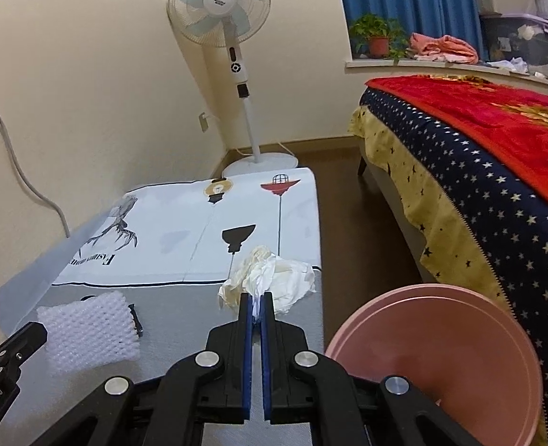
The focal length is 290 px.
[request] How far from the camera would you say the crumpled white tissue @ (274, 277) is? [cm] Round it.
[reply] 15
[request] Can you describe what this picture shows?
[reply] A gripper reaches over a printed surface with crumpled white material on it, in a room with a standing fan, a bed and a large round pink tub.
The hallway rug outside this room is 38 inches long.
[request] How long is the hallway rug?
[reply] The hallway rug is 38 inches long.
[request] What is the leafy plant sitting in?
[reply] A pot on the windowsill.
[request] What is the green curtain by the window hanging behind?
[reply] The curtain is blue, behind a potted plant.
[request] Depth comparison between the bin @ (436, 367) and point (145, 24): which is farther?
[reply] point (145, 24)
